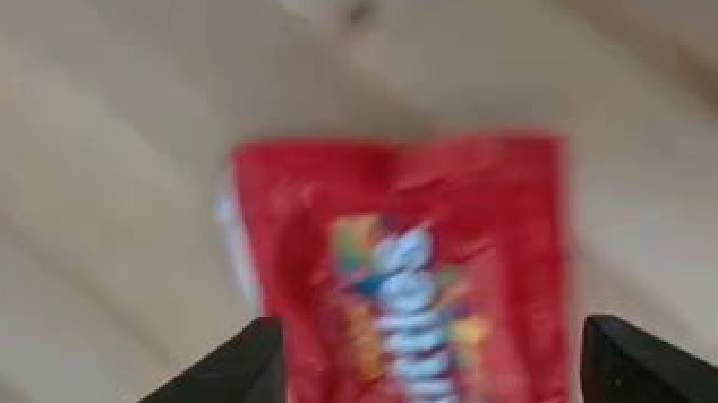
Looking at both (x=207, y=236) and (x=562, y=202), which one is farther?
(x=207, y=236)

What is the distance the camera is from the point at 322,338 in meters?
0.170

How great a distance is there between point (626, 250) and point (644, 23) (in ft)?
0.148

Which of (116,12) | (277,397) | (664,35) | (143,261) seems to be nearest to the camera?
(277,397)

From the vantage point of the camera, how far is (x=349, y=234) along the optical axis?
16.0cm

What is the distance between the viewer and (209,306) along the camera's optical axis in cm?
18.4

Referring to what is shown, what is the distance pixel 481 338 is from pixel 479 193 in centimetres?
3.2

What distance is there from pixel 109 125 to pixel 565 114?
10.3 cm

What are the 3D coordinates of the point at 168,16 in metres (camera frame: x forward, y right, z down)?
(0.161, -0.041, -0.039)

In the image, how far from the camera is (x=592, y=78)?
140mm

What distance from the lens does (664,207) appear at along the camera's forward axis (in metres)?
0.144

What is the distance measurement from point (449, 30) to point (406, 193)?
0.034 m

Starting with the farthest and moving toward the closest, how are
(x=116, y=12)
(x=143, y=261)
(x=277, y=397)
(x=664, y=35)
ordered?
1. (x=143, y=261)
2. (x=116, y=12)
3. (x=664, y=35)
4. (x=277, y=397)

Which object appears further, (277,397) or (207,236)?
(207,236)

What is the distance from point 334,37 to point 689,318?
9.4cm

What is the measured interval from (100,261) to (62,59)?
2.00 inches

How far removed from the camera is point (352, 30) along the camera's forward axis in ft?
0.494

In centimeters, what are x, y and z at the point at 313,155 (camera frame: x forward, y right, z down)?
(15.9, -0.9, -1.0)

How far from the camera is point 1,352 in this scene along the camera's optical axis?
21.0 centimetres

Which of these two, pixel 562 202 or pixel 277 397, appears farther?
pixel 562 202

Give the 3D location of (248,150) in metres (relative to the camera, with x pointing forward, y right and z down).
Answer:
(0.163, -0.024, -0.011)

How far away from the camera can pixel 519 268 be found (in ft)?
0.494

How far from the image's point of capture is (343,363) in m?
0.171
